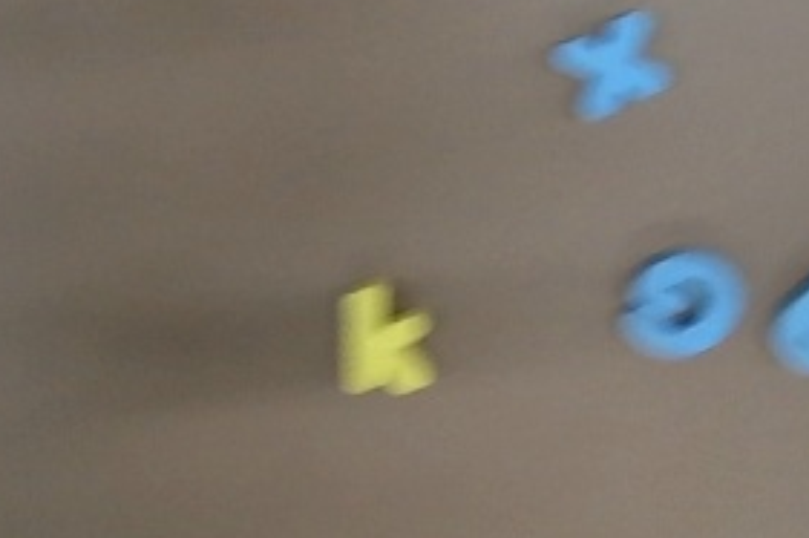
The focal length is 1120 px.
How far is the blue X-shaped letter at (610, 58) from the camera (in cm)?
32.0
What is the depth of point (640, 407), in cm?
34.9
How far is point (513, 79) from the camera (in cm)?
31.7
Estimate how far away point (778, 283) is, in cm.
33.4
